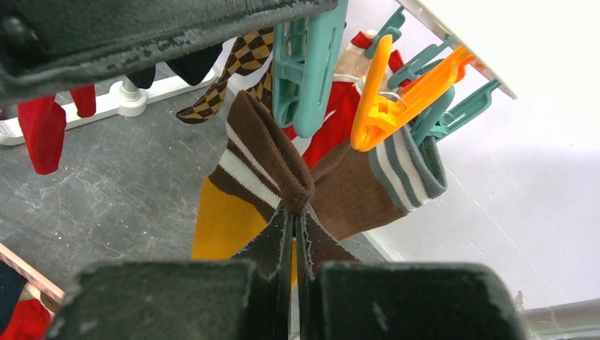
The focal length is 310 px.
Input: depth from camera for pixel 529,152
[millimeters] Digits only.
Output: 462
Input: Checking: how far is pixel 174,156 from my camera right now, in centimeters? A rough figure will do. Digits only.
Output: 54
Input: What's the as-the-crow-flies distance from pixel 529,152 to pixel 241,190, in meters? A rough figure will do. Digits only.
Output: 0.48
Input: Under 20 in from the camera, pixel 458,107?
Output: yes
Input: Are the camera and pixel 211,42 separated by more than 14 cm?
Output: no
